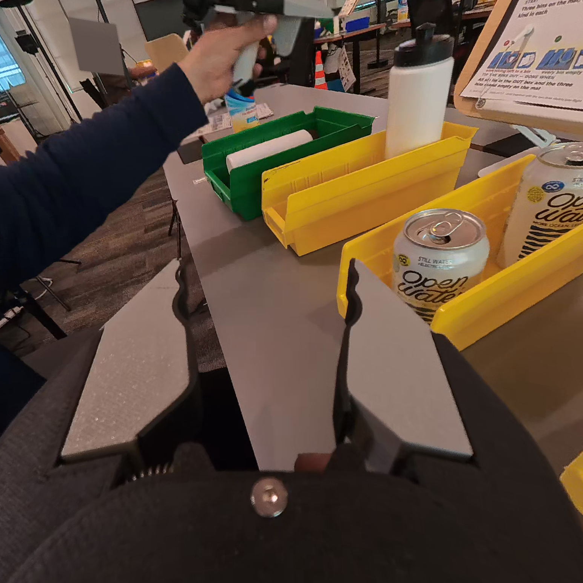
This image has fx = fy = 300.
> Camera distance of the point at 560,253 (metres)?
0.256 m from the camera.
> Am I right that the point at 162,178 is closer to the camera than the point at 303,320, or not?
No
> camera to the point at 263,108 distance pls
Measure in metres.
1.282 m or so.
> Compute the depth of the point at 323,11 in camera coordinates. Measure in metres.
It's 0.376 m away.
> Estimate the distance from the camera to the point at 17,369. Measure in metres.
I'd estimate 0.325 m.
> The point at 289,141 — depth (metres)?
That's 0.649 m.
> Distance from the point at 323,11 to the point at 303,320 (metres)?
Around 0.382 m.
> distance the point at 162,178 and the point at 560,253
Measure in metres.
I get 3.676 m.
